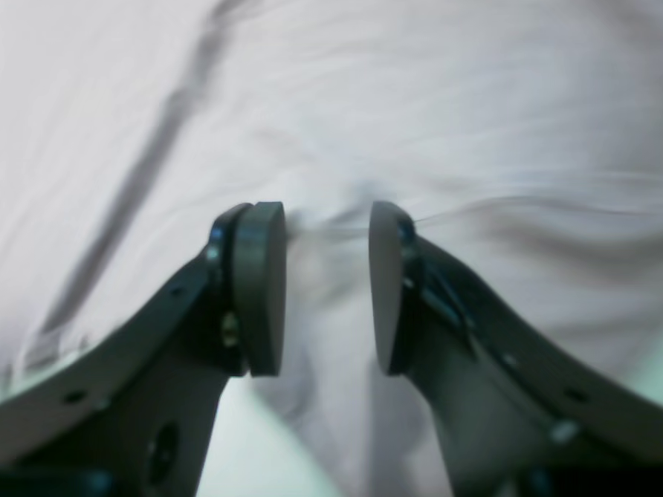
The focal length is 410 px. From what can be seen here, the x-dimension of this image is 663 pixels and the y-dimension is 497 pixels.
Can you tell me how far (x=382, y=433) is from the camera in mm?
204

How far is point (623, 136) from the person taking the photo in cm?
18.8

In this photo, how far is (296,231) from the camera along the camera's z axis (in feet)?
0.794

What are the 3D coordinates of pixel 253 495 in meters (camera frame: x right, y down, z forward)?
(-0.042, 0.133, 0.220)

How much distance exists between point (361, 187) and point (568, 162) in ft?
0.350

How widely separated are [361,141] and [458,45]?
0.076 meters

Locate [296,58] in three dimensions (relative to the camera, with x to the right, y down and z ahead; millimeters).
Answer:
(-22, -125, 269)

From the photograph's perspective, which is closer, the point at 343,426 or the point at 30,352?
the point at 343,426

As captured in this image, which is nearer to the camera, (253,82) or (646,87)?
(646,87)

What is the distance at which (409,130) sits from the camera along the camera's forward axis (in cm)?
23.0

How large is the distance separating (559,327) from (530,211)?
58mm

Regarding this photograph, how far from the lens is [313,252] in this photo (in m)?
0.237

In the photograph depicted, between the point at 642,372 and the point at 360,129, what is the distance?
0.185m

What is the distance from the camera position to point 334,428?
0.212 m

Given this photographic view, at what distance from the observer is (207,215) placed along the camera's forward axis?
27.1 centimetres

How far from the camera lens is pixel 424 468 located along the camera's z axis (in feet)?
0.633

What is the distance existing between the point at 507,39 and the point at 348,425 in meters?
0.224

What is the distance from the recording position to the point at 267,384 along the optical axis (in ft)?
0.760

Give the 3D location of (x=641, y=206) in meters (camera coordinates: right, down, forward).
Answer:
(0.142, -0.019, 0.179)

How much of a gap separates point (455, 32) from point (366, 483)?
0.815ft
